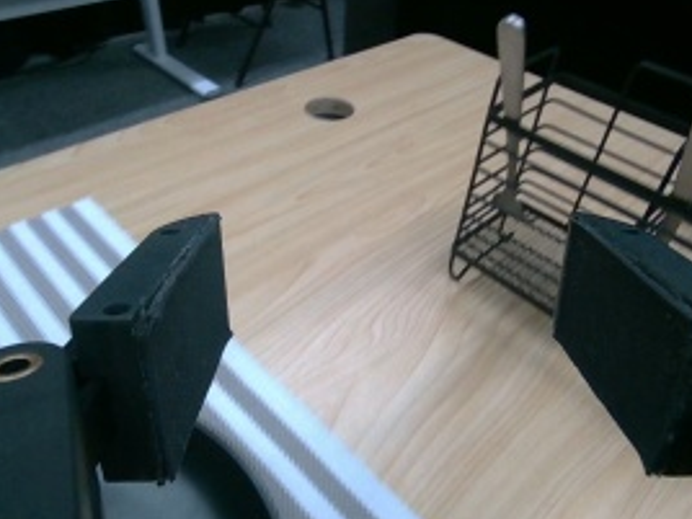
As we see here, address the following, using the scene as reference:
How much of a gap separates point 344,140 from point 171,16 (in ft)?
7.098

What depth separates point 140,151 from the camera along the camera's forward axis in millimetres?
491

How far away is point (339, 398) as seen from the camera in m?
0.311

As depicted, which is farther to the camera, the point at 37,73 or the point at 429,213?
the point at 37,73

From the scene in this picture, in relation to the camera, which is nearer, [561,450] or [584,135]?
[561,450]

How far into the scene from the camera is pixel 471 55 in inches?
27.11

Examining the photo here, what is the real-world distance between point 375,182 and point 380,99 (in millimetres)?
156

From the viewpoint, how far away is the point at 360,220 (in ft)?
1.422

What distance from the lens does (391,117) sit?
0.559 meters

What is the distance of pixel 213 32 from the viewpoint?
7.859 feet

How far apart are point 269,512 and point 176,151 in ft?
1.143

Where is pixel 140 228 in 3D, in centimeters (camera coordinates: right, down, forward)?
(-14.9, -2.2, 41.4)

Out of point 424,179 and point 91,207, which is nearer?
point 91,207

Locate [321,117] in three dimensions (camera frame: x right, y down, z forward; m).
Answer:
(-0.023, -0.139, 0.554)

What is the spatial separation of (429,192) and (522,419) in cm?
21.8

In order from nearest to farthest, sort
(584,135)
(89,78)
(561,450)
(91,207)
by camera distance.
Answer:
(561,450) < (91,207) < (584,135) < (89,78)

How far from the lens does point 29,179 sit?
0.452 meters

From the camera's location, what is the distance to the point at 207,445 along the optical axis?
0.259m

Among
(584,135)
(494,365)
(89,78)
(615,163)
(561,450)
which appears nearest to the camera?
(561,450)

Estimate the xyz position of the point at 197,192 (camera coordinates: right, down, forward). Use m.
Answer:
(-0.117, -0.053, 0.450)

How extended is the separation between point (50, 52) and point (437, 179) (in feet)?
7.055

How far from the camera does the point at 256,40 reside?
197.3cm

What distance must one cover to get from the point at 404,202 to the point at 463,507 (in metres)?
0.250
